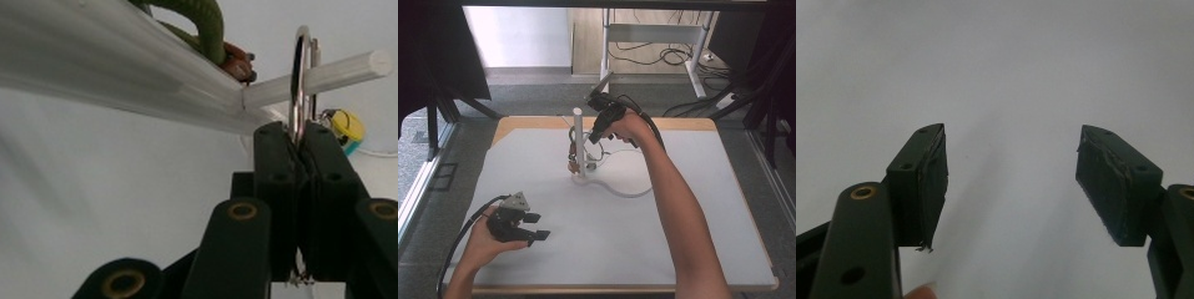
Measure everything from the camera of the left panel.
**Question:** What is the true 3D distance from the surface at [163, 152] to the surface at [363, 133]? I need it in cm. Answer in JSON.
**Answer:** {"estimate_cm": 14.8}

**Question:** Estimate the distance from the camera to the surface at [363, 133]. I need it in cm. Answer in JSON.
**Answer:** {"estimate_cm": 22.9}

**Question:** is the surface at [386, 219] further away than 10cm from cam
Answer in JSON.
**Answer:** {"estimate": false}

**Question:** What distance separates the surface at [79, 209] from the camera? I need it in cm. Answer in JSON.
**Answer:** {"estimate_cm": 31.8}

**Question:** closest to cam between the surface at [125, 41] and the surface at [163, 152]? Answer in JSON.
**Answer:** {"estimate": "surface at [125, 41]"}

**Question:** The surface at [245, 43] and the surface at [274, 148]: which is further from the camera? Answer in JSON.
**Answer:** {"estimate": "surface at [245, 43]"}

